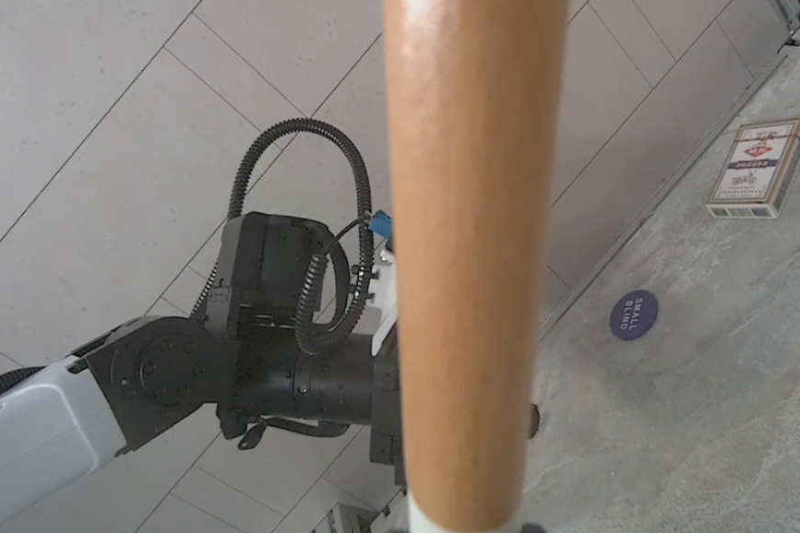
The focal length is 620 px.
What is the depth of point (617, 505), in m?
0.472
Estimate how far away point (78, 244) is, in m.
0.571
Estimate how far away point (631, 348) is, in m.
0.556
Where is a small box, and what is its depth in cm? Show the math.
Pixel: (766, 146)
Edge pixels: (739, 218), (776, 122)
Apparent size = sqrt((776 - 739)^2 + (218 - 122)^2) = 103 px
Real size: about 9.5 cm
Depth = focal length * real size / apparent size = 620 * 9.5 / 103 = 57.2 cm
